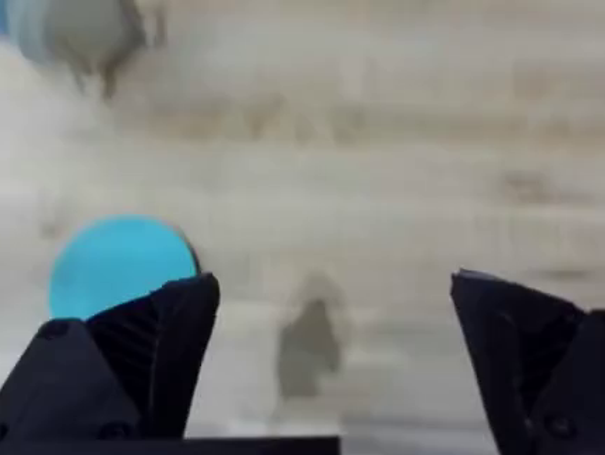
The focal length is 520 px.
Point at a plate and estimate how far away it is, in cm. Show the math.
Position in the image: (116, 265)
Opposite edges: (49, 286), (180, 234)
Apparent span = √((180 - 49)² + (286 - 234)²) = 141 px
Physical span ≈ 10.8 cm
Distance from the camera = focal length × physical span / apparent span = 520 × 10.8 / 141 = 39.8 cm
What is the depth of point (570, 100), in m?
0.43
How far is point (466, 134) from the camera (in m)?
0.43
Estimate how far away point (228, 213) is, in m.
0.42
